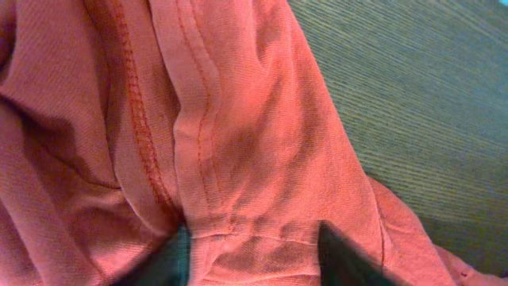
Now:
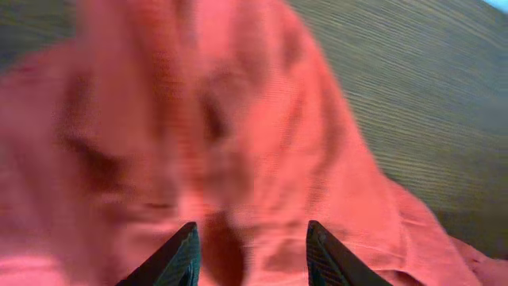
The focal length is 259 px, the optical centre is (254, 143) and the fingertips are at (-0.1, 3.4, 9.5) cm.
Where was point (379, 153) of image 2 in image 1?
[366, 151]
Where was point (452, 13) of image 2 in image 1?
[457, 7]
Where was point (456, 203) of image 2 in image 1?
[448, 212]
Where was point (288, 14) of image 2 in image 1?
out of view
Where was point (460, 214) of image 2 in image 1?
[453, 223]
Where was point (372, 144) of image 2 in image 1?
[359, 141]
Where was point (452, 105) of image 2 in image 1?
[447, 104]
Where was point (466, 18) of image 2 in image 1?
[470, 13]
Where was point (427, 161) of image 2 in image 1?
[419, 164]
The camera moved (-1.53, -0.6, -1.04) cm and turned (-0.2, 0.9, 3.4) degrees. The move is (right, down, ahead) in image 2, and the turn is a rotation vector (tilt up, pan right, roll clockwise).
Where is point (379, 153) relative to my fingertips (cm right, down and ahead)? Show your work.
Match in image 1: (366, 151)
Lens distortion: small
Corrected for the turn = (366, 151) rotated by (0.2, -0.9, -3.4) degrees = (361, 144)
Disparity in x = 361 - 379 = -18 px
Pixels from centre = 361 - 254 = 107 px
Depth = (focal length × move right - pixels from centre × move ahead) / disparity = (259 × (-1.53) - 107 × (-1.04)) / (-18) = (-396.27 - (-111.28)) / (-18) = -284.99 / (-18) = 15.8 cm
Right of the camera = (x - centre x) × depth / focal length = (379 - 254) × 15.8 / 259 = 7.6 cm
Down from the camera = (y - centre y) × depth / focal length = (153 - 143) × 15.8 / 259 = 0.6 cm
From the fingertips = (right, down, depth) - fingertips = (7.6, 0.6, 15.8) - (-0.1, 3.4, 9.5) = (7.7, -2.8, 6.3) cm
Between the fingers? no
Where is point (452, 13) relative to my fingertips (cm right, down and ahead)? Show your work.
Match in image 1: (457, 7)
Lens distortion: small
Corrected for the turn = (457, 7) rotated by (0.2, -0.9, -3.4) degrees = (443, -4)
Disparity in y = -4 - 13 = -17 px
Pixels from centre = -4 - 143 = -147 px
Depth = (focal length × move down - pixels from centre × move ahead) / disparity = (259 × (-0.6) - (-147) × (-1.04)) / (-17) = (-155.4 - 152.88) / (-17) = -308.28 / (-17) = 18.1 cm
Right of the camera ≈ 14.1 cm
Down from the camera ≈ -9.3 cm
From the fingertips = (right, down, depth) - fingertips = (14.1, -9.3, 18.1) - (-0.1, 3.4, 9.5) = (14.2, -12.7, 8.6) cm
Between the fingers? no
